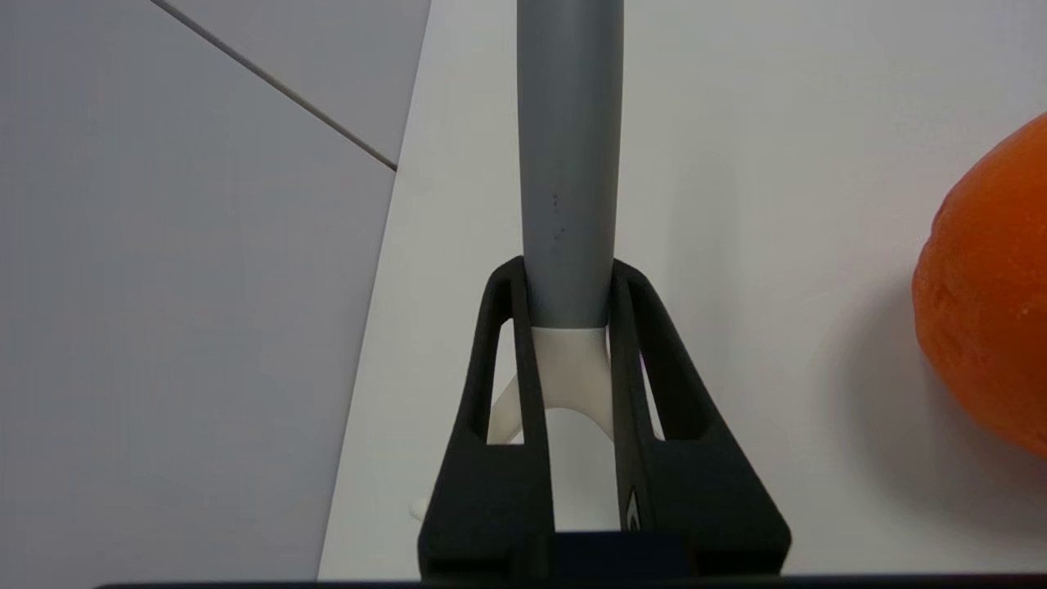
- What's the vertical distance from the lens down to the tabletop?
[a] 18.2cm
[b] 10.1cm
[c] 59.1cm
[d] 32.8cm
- [a] 18.2cm
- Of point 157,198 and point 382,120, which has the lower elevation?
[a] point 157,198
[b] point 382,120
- [b] point 382,120
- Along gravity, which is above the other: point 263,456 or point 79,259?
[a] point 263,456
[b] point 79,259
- [b] point 79,259
